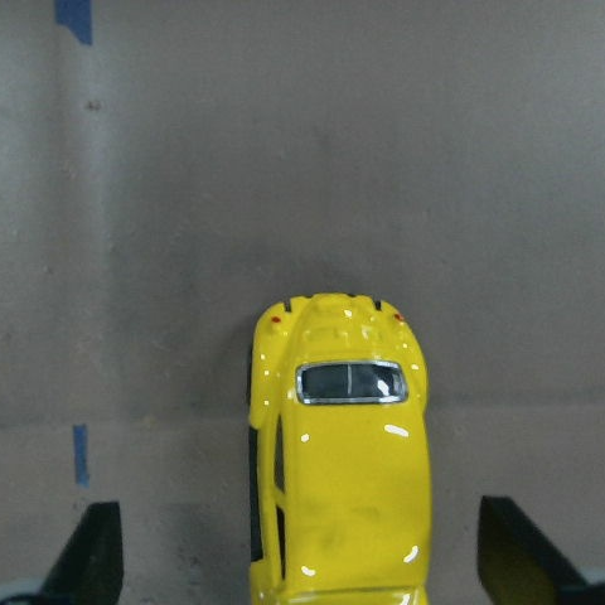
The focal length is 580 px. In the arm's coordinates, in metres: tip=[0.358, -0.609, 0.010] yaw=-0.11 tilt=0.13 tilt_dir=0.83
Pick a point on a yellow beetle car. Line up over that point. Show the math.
Yellow beetle car: at (339, 372)
Going straight down, the gripper lands at: (297, 517)
Error right in the picture: about 0.008 m
Error up in the picture: about 0.041 m
Picture right, in the arm's axes = (cos(yaw), sin(yaw)) = (cos(-0.11), sin(-0.11)) = (0.994, -0.110)
Picture up, in the arm's axes = (-sin(yaw), cos(yaw)) = (0.110, 0.994)
Move = error right * picture right + error up * picture up = 0.008 * (0.994, -0.110) + 0.041 * (0.110, 0.994) = (0.012, 0.040) m
New position = tip + move = (0.358, -0.609) + (0.012, 0.040) = (0.370, -0.569) m
Distance to move = sqrt(0.012^2 + 0.040^2) = 0.042 m
Lined up before moving (within 0.02 m)? 0.042 >= 0.02, so no
